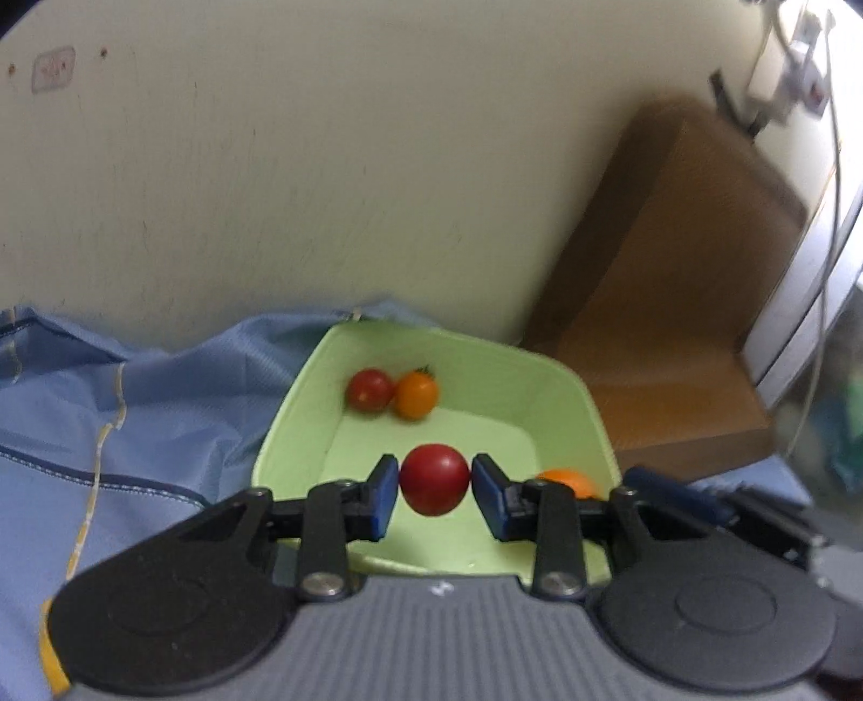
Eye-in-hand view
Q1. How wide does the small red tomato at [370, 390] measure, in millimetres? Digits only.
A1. 29

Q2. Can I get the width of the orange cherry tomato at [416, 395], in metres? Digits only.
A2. 0.028

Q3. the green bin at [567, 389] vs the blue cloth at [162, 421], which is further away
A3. green bin

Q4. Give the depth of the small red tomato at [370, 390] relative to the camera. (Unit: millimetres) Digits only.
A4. 245

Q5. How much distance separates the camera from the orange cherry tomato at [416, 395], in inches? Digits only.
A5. 9.8

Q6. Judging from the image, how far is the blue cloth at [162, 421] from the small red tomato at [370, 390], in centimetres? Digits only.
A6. 13.2

